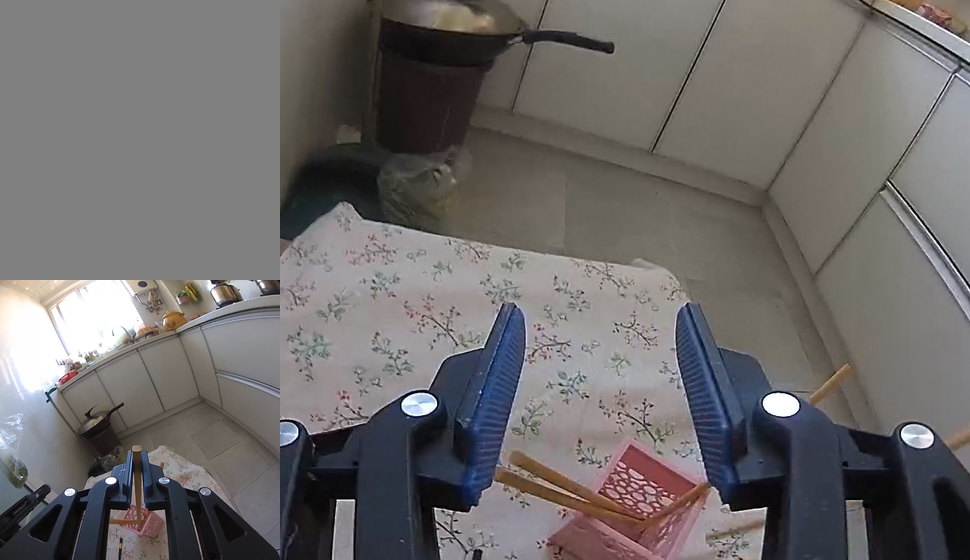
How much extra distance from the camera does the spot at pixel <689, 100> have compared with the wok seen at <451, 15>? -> 46.6 centimeters behind.
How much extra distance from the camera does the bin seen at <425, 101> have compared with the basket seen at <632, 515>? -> 49.8 centimeters behind.
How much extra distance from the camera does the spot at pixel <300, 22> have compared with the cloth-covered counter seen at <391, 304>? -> 10.6 centimeters behind.
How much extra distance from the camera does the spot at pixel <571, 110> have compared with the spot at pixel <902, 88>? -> 26.5 centimeters behind.
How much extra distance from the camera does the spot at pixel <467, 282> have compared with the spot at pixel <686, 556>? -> 11.0 centimeters behind.
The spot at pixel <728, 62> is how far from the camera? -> It's about 108.7 centimeters away.
